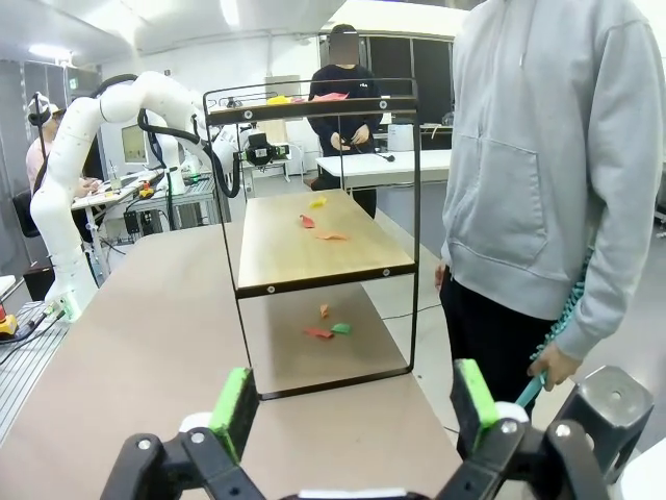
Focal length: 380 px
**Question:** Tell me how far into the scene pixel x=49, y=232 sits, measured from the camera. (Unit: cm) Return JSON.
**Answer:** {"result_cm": 79.1}

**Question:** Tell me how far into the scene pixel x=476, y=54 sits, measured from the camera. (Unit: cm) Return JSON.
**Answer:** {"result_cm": 56.5}

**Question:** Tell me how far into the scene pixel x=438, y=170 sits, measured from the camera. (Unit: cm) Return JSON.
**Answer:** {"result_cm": 189.5}

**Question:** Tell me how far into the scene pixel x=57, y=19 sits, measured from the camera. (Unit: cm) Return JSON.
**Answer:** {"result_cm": 287.2}

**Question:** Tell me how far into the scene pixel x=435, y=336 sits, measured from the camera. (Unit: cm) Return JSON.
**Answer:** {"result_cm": 190.6}

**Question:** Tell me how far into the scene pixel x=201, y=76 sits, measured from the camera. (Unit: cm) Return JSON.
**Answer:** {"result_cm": 500.6}

